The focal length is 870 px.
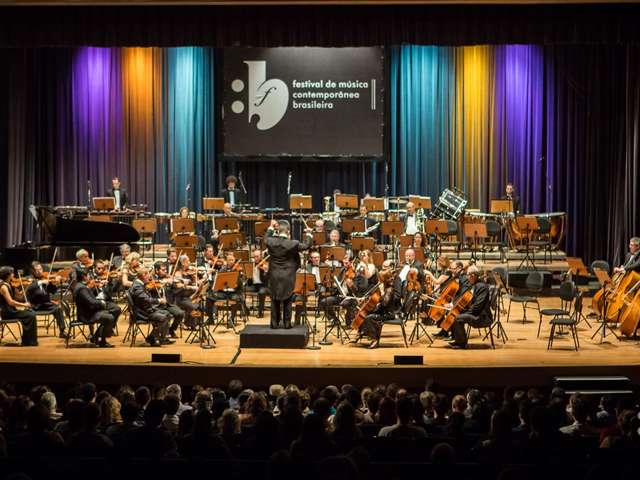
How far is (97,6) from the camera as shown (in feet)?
40.9

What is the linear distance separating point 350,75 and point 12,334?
33.4ft

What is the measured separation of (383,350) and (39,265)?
4732 mm

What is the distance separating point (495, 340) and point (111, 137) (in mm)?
11362

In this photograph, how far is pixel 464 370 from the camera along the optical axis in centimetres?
1011

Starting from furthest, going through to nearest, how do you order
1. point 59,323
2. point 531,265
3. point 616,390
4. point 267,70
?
point 267,70, point 531,265, point 59,323, point 616,390

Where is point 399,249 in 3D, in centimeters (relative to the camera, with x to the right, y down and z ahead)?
(135, 15, 1470)

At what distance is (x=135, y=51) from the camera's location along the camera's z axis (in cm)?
1985

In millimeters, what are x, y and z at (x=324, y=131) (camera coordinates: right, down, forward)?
(96, -2446, 19450)

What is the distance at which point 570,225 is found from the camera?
18.2 meters

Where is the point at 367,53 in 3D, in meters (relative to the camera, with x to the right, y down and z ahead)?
(1.05, -4.16, 19.39)

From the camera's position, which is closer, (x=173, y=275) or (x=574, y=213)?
(x=173, y=275)

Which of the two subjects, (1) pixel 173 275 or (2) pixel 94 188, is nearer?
(1) pixel 173 275

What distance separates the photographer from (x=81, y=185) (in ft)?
65.2

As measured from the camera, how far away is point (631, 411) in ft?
20.4

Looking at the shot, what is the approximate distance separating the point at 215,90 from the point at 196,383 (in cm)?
1084

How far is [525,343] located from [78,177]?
1188 cm

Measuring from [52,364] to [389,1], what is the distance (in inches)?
261

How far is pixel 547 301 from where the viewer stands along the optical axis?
1520 cm

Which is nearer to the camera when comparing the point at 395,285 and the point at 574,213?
the point at 395,285

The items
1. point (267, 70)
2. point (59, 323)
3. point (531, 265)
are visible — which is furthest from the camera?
point (267, 70)

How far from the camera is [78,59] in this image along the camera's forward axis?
19.7 m

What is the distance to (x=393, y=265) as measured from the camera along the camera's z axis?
13.2 meters
